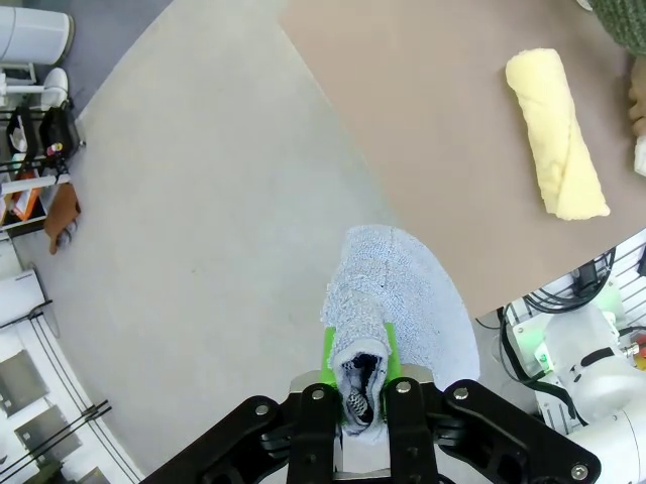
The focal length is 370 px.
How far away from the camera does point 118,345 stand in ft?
7.610

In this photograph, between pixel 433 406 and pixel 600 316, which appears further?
pixel 600 316

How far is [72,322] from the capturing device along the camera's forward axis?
252.8 cm

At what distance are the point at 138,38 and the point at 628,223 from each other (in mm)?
2238

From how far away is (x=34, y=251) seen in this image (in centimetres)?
254.8

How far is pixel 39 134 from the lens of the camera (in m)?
1.925

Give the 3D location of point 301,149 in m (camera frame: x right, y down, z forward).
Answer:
(-0.084, -0.405, 1.488)

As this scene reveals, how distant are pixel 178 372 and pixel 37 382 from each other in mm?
1708

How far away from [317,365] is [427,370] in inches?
66.55

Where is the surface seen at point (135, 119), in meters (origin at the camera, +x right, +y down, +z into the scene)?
(-1.029, -0.706, 1.767)

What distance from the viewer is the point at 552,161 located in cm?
37.7

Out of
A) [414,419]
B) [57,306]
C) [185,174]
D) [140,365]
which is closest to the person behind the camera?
[414,419]

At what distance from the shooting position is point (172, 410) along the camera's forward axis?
2281 millimetres

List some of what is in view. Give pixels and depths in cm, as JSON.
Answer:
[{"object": "lavender-blue cone towel", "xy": [399, 287], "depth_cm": 18.1}]

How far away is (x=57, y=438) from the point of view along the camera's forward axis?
231.2cm

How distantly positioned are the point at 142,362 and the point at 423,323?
8.388 ft

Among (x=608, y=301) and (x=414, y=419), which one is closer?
(x=414, y=419)

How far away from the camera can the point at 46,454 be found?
216.1 centimetres
